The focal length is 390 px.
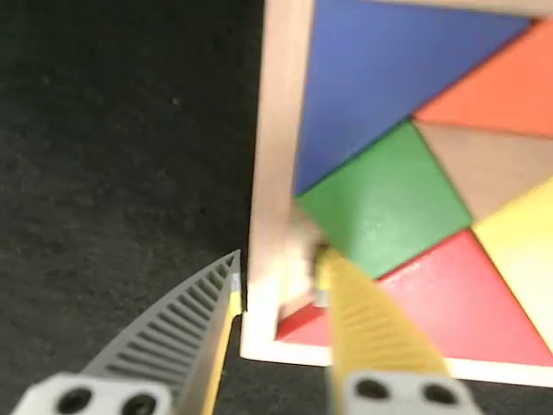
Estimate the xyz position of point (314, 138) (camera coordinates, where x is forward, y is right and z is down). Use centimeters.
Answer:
(10.1, 1.2, -1.6)

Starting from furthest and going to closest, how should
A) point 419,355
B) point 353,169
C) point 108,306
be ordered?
1. point 108,306
2. point 353,169
3. point 419,355

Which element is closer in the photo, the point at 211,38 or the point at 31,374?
the point at 211,38

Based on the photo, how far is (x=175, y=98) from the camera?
0.323 feet

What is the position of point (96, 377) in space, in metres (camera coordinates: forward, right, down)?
(0.074, -0.032, 0.033)

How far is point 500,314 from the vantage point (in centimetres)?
12.2

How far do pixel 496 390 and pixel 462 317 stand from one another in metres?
0.045

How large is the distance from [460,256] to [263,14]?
0.083 meters

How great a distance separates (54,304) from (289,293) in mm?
76

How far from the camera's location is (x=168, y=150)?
0.104 meters

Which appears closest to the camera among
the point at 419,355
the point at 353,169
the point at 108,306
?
the point at 419,355

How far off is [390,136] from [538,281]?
6.6 centimetres

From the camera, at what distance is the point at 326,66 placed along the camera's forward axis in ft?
0.304

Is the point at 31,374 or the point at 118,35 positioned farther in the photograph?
the point at 31,374

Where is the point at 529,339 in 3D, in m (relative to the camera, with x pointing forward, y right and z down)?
(0.126, 0.084, 0.044)

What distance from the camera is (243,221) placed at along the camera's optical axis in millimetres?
114

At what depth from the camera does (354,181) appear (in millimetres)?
104

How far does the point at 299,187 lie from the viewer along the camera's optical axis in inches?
4.20

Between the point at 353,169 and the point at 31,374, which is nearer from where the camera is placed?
the point at 353,169

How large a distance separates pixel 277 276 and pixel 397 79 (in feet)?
0.210

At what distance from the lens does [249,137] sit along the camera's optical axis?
10.3 cm

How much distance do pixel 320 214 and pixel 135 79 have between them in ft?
0.195

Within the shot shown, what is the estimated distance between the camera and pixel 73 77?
97 millimetres
